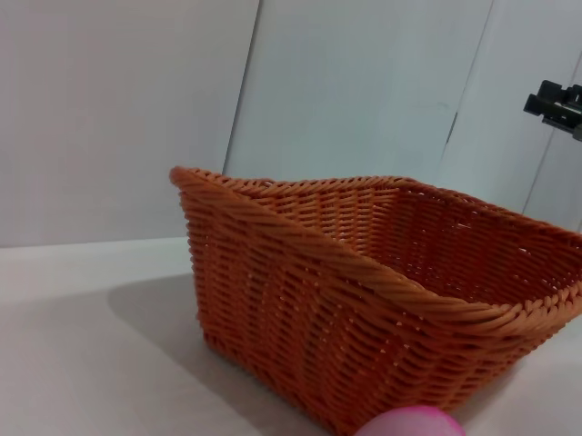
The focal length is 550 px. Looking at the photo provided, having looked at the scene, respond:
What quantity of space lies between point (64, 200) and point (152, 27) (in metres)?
0.157

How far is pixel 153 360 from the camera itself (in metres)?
0.343

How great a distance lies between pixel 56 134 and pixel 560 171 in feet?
3.115

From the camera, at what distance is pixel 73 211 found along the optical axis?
46.3 centimetres

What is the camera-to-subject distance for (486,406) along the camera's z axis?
396 millimetres

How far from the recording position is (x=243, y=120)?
0.538 metres

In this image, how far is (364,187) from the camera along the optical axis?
48.9 centimetres

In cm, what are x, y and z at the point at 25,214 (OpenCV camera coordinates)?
(-20.3, -0.4, 43.8)

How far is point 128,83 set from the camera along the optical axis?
451 millimetres

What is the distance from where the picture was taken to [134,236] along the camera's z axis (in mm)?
514

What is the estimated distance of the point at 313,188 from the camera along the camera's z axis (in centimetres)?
44.1

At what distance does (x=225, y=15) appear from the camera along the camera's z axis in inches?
19.07

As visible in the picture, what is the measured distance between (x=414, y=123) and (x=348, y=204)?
28.3 cm

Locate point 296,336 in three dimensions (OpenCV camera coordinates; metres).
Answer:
(0.007, 0.064, 0.306)

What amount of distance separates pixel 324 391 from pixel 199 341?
110 millimetres

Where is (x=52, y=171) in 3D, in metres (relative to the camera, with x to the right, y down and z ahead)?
(-0.182, -0.039, 0.438)

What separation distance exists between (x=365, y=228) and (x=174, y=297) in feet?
0.604

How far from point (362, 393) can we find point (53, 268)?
0.265 m

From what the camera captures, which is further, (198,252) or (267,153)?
(267,153)

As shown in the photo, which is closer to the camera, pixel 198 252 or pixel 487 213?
pixel 198 252

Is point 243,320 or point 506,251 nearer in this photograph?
point 243,320
